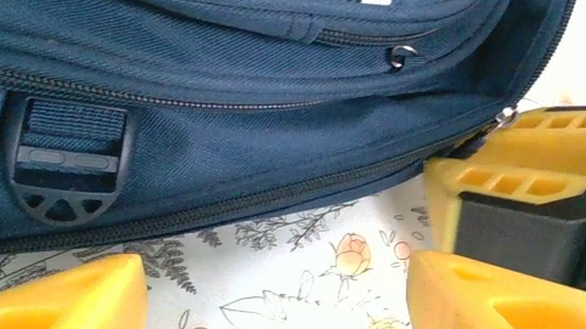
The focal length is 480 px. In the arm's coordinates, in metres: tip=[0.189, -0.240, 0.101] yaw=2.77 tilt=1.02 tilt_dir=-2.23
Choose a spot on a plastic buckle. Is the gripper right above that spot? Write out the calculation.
Plastic buckle: at (84, 187)
Spot straight below the gripper: (174, 310)
Gap right in the image ~ -0.037 m
Gap up in the image ~ 0.023 m
Image right, in the arm's axes = (cos(yaw), sin(yaw)) = (cos(2.77), sin(2.77)) = (-0.932, 0.363)
Image up, in the arm's axes = (-sin(yaw), cos(yaw)) = (-0.363, -0.932)
Move = gap right * image right + gap up * image up = -0.037 * (-0.932, 0.363) + 0.023 * (-0.363, -0.932) = (0.026, -0.035) m
Target = tip + move = (0.189, -0.240) + (0.026, -0.035) = (0.215, -0.275) m
Length of the move = sqrt(0.026**2 + (-0.035)**2) = 0.044 m
Lined up (within 0.02 m)? 0.044 >= 0.02, so no
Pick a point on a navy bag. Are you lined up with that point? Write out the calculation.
Navy bag: at (162, 21)
Spot straight below the gripper: (174, 310)
Gap right in the image ~ -0.028 m
Gap up in the image ~ 0.055 m
Image right, in the arm's axes = (cos(yaw), sin(yaw)) = (cos(2.77), sin(2.77)) = (-0.932, 0.363)
Image up, in the arm's axes = (-sin(yaw), cos(yaw)) = (-0.363, -0.932)
Move = gap right * image right + gap up * image up = -0.028 * (-0.932, 0.363) + 0.055 * (-0.363, -0.932) = (0.006, -0.061) m
Target = tip + move = (0.189, -0.240) + (0.006, -0.061) = (0.195, -0.301) m
Length of the move = sqrt(0.006**2 + (-0.061)**2) = 0.061 m
Lined up (within 0.02 m)? 0.061 >= 0.02, so no
